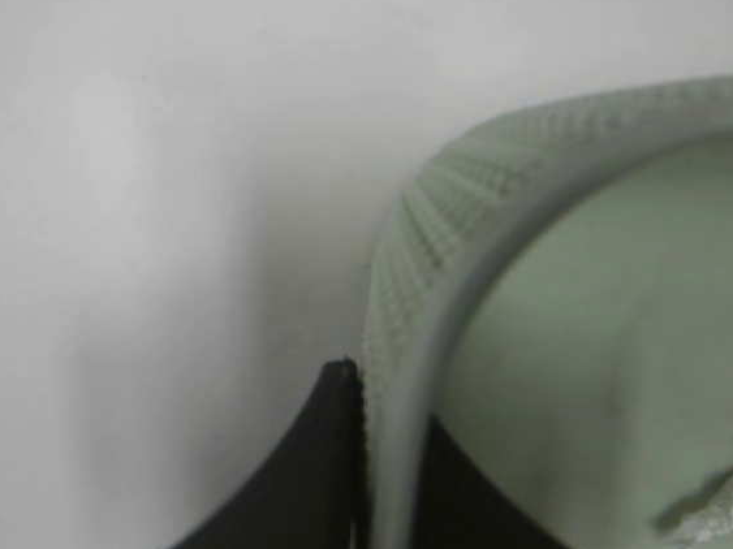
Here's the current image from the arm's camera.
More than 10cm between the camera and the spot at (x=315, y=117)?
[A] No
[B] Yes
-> [B]
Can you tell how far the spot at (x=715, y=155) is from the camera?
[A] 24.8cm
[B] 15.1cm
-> [B]
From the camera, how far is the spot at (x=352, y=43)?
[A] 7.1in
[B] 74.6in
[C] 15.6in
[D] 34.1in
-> [A]
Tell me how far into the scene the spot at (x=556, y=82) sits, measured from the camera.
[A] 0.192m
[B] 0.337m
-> [A]
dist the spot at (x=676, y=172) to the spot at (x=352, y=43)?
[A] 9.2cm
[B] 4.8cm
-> [A]
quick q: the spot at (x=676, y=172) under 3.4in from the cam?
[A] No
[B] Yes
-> [A]
